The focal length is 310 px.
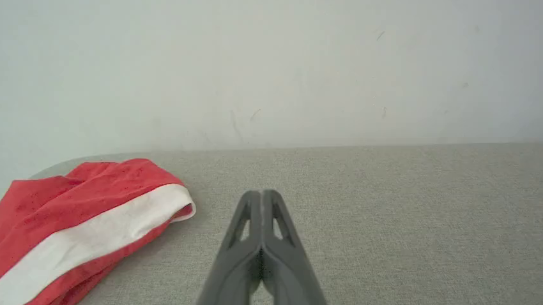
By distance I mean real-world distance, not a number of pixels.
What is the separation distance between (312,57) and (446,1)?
0.208m

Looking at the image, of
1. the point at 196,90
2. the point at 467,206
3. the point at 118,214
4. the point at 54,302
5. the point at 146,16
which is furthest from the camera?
the point at 196,90

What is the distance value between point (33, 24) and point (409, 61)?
60.2 centimetres

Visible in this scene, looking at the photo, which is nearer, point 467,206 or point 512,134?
point 467,206

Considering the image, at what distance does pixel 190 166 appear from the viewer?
16.21 inches

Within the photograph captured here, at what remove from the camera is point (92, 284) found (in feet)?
0.831

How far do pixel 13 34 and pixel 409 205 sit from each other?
0.636 metres

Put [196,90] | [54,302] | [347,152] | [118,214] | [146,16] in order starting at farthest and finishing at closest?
1. [196,90]
2. [146,16]
3. [347,152]
4. [118,214]
5. [54,302]

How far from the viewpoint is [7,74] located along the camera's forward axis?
0.537m

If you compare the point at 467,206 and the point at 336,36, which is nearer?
the point at 467,206

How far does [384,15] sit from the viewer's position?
46.9cm

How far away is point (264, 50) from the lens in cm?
50.5

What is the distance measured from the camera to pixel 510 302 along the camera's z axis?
0.724 feet

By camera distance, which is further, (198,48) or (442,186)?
(198,48)

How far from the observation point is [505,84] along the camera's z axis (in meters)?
0.523

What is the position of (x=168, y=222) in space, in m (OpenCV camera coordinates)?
(-0.093, 0.064, 0.285)

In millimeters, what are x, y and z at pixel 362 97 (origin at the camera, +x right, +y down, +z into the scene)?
(157, -95, 545)

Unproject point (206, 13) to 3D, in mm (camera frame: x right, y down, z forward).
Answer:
(-98, -210, 476)

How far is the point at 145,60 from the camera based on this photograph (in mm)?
519

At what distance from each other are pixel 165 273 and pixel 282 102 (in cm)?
36.6

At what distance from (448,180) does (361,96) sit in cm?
23.7

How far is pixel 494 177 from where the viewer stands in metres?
0.353

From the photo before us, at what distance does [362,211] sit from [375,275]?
7.6 centimetres
